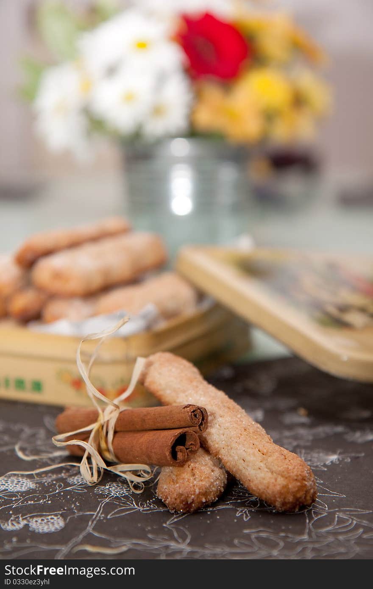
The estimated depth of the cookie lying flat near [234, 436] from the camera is 474 millimeters.
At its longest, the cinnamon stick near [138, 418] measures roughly 73 millimeters.
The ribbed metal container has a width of 106 millimeters.
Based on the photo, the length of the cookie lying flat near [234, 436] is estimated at 102 millimeters.
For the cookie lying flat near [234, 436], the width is 24 millimeters.
